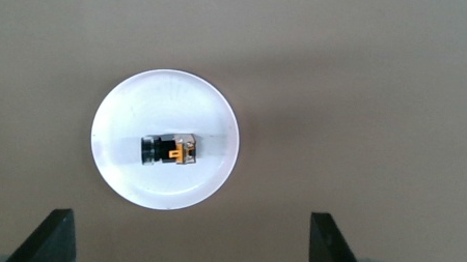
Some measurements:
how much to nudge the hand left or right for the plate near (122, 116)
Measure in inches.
left 4.5 inches
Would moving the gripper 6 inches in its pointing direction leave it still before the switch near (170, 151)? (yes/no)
yes
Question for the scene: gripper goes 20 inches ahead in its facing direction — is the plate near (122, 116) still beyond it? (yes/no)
no
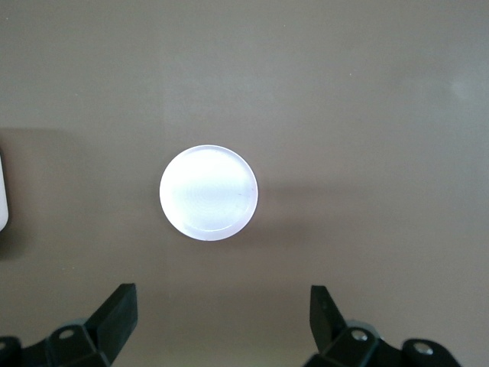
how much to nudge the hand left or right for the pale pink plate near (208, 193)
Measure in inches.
left 2.3 inches
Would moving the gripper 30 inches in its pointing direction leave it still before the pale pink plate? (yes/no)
no
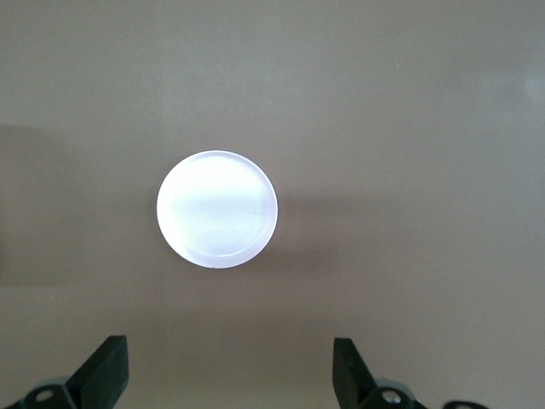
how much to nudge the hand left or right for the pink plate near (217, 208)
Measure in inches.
left 1.9 inches
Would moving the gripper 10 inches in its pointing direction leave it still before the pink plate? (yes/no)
yes
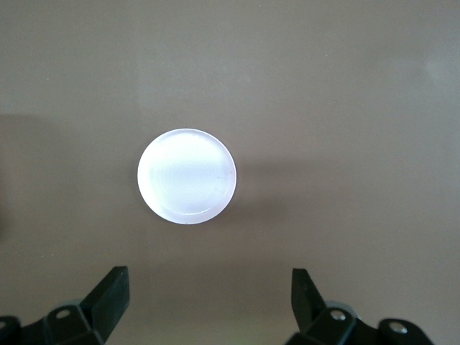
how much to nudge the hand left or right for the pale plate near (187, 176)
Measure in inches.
left 2.8 inches
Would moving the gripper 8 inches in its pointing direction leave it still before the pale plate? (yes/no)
yes
